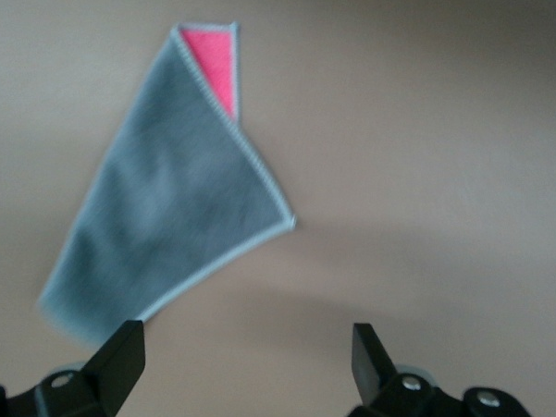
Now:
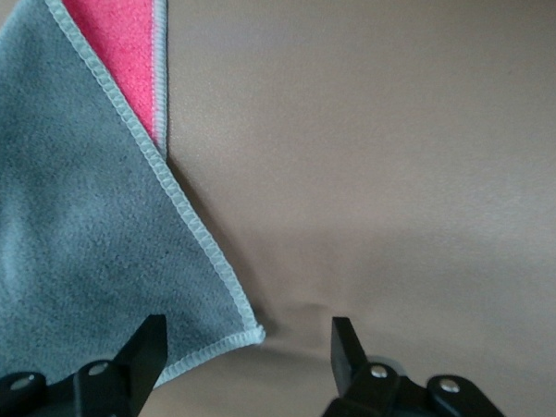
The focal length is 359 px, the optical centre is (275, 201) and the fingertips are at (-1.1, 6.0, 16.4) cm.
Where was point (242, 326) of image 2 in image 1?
[282, 220]
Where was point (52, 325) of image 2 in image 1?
[183, 220]
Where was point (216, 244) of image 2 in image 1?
[270, 177]
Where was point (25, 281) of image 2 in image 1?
[170, 197]
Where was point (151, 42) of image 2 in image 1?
[230, 67]
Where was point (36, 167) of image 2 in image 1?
[173, 136]
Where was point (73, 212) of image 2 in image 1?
[195, 160]
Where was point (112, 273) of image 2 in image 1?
[216, 192]
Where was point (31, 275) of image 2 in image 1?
[174, 194]
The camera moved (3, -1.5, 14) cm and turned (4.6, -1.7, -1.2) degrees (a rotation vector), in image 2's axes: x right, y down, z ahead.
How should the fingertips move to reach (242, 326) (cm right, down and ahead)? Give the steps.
In image 1: (282, 220)
Lens distortion: small
Without the rotation = (282, 220) rotated by (-4.6, 1.7, 1.2) degrees = (292, 249)
Parallax in y = 249 - 326 = -77 px
Pixels from centre = 249 - 201 = 48 px
Depth = (focal length * move down - pixels from centre * move ahead) / parallax = (359 * (-1.5) - 48 * 14) / (-77) = (-538.5 - 672) / (-77) = -1210.5 / (-77) = 15.7 cm
Right of the camera = (x - centre x) * depth / focal length = (242 - 275) * 15.7 / 359 = -1.4 cm
Down from the camera = (y - centre y) * depth / focal length = (326 - 201) * 15.7 / 359 = 5.5 cm
Offset = (right, down, depth) - fingertips = (-1.4, 5.5, 15.7) - (-1.1, 6.0, 16.4) = (-0.3, -0.5, -0.7) cm
If I closed now, would that point be between the fingertips? yes
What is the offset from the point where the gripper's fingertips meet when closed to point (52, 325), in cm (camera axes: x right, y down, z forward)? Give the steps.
In image 1: (183, 220)
Lens distortion: small
Without the rotation = (183, 220) rotated by (-4.6, 1.7, 1.2) degrees = (193, 247)
Parallax in x = 193 - 52 = 141 px
Pixels from centre = 193 - 275 = -82 px
Depth = (focal length * move right - pixels from centre * move ahead) / parallax = (359 * 3 - (-82) * 14) / 141 = (1077 - (-1148)) / 141 = 2225 / 141 = 15.8 cm
Right of the camera = (x - centre x) * depth / focal length = (52 - 275) * 15.8 / 359 = -9.8 cm
Down from the camera = (y - centre y) * depth / focal length = (325 - 201) * 15.8 / 359 = 5.5 cm
Offset = (right, down, depth) - fingertips = (-9.8, 5.5, 15.8) - (-1.1, 6.0, 16.4) = (-8.7, -0.5, -0.6) cm
If I closed now, would that point be between the fingertips? no
